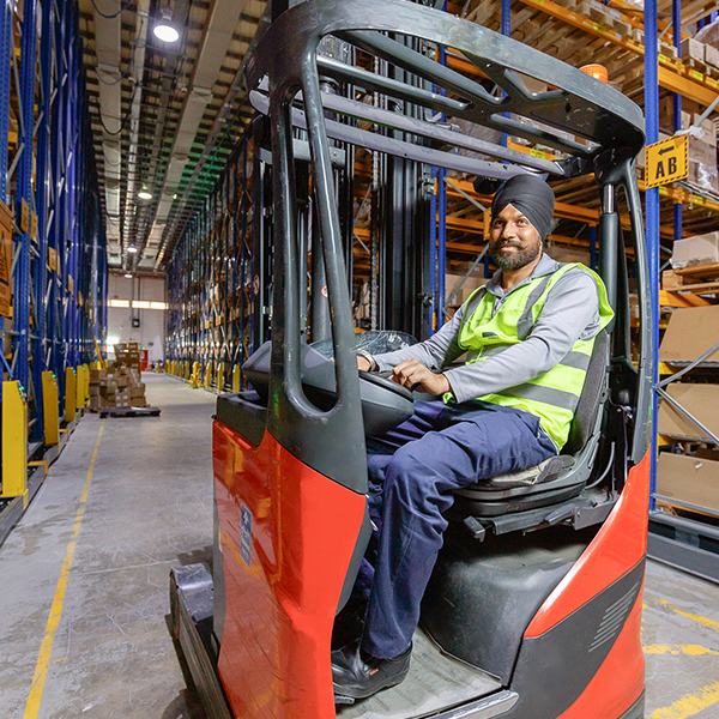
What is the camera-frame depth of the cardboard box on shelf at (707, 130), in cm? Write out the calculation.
Edge pixels: (709, 118), (709, 144)
Real size across the view ≈ 28.3 cm
Size in pixels = 144 - 118 = 26 px
Focal length ≈ 500 px
Distance from the camera = focal length × real size / size in pixels = 500 × 28.3 / 26 = 544.2 cm
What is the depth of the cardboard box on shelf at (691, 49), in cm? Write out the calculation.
Edge pixels: (682, 40), (703, 62)
Real size across the view ≈ 30.8 cm
Size in pixels = √((703 - 682)² + (62 - 40)²) = 30 px
Distance from the camera = focal length × real size / size in pixels = 500 × 30.8 / 30 = 513.3 cm
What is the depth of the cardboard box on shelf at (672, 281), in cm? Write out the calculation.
Edge pixels: (672, 269), (672, 291)
Real size across the view ≈ 19.0 cm
Size in pixels = 291 - 269 = 22 px
Distance from the camera = focal length × real size / size in pixels = 500 × 19.0 / 22 = 431.8 cm
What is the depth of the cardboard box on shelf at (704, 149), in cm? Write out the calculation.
Edge pixels: (706, 134), (706, 165)
Real size across the view ≈ 29.1 cm
Size in pixels = 165 - 134 = 31 px
Distance from the camera = focal length × real size / size in pixels = 500 × 29.1 / 31 = 469.4 cm
